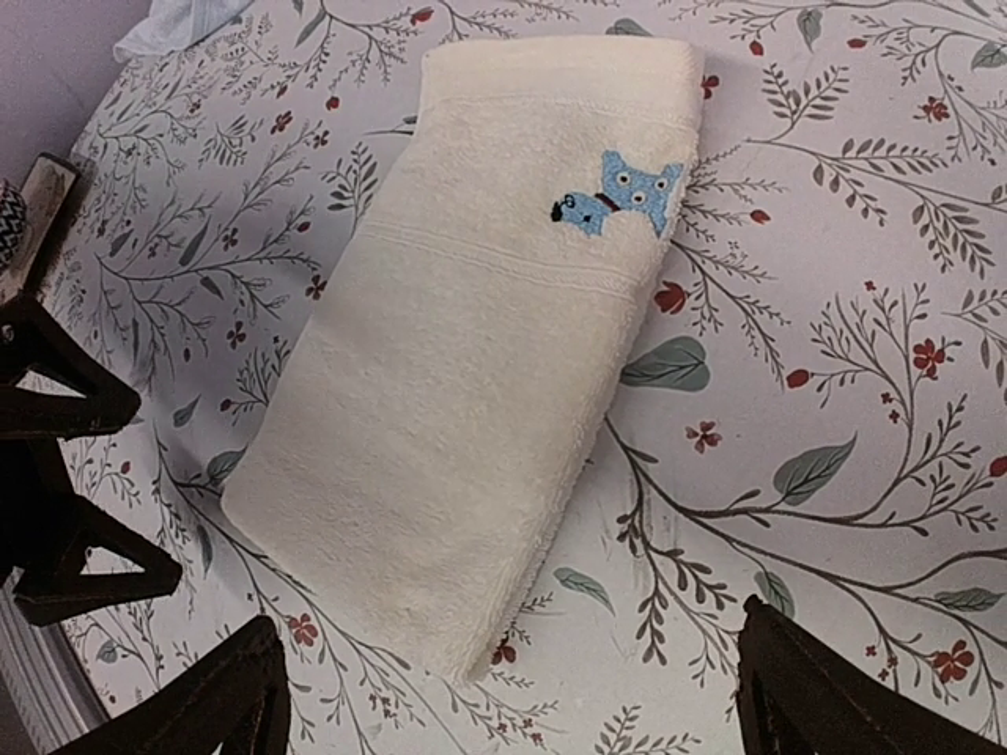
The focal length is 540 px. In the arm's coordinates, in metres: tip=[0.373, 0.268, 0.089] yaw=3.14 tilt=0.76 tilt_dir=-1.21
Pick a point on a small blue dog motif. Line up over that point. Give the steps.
Small blue dog motif: pixel (627, 187)
Spot straight below the gripper: (591, 589)
Offset right in the picture ≈ 0.025 m
Offset up in the picture ≈ 0.136 m
Picture right, in the arm's axes = (cos(yaw), sin(yaw)) = (cos(3.14), sin(3.14)) = (-1.000, 0.002)
Picture up, in the arm's axes = (-sin(yaw), cos(yaw)) = (-0.002, -1.000)
Move = offset right * picture right + offset up * picture up = 0.025 * (-1.000, 0.002) + 0.136 * (-0.002, -1.000) = (-0.025, -0.136) m
New position = tip + move = (0.373, 0.268) + (-0.025, -0.136) = (0.348, 0.132) m
Distance to move = sqrt((-0.025)^2 + (-0.136)^2) = 0.138 m
Lined up to begin with (within 0.02 m)? 0.138 >= 0.02, so no
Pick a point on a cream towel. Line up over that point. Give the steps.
Cream towel: pixel (406, 475)
Spot straight below the gripper: (591, 589)
Offset right in the picture ≈ -0.062 m
Offset up in the picture ≈ 0.041 m
Picture right, in the arm's axes = (cos(yaw), sin(yaw)) = (cos(3.14), sin(3.14)) = (-1.000, 0.002)
Picture up, in the arm's axes = (-sin(yaw), cos(yaw)) = (-0.002, -1.000)
Move = offset right * picture right + offset up * picture up = -0.062 * (-1.000, 0.002) + 0.041 * (-0.002, -1.000) = (0.062, -0.041) m
New position = tip + move = (0.373, 0.268) + (0.062, -0.041) = (0.435, 0.227) m
Distance to move = sqrt(0.062^2 + (-0.041)^2) = 0.074 m
Lined up to begin with (within 0.02 m)? 0.074 >= 0.02, so no
